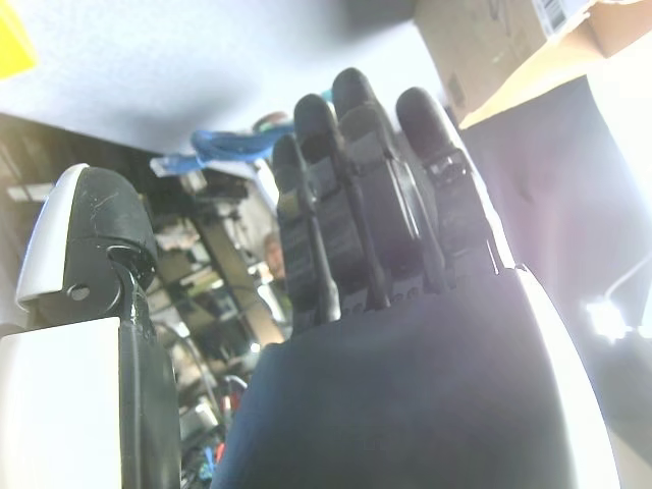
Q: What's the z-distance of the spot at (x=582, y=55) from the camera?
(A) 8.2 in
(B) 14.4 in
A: B
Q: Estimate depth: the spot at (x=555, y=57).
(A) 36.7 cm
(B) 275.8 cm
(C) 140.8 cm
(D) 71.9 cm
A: A
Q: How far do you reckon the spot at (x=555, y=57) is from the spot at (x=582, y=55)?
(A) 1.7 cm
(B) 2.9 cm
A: B
